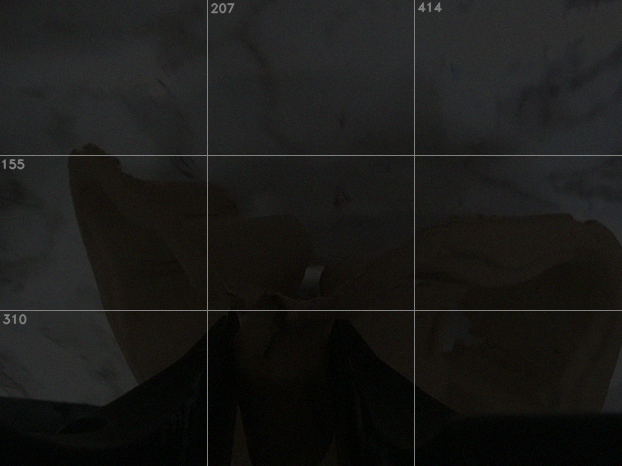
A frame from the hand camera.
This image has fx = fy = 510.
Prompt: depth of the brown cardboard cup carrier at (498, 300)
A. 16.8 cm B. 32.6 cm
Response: A

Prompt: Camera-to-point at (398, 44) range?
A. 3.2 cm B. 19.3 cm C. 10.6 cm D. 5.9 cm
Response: B

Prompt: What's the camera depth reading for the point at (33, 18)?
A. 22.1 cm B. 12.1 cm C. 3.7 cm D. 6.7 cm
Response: A

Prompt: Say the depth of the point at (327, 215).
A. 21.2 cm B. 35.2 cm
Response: A

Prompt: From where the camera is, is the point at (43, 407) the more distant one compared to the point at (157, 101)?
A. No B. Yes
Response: B

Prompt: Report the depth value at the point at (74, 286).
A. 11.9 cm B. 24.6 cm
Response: B

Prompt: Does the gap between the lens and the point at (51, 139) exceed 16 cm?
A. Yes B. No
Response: A

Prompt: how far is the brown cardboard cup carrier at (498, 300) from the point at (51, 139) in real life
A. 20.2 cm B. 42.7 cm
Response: A

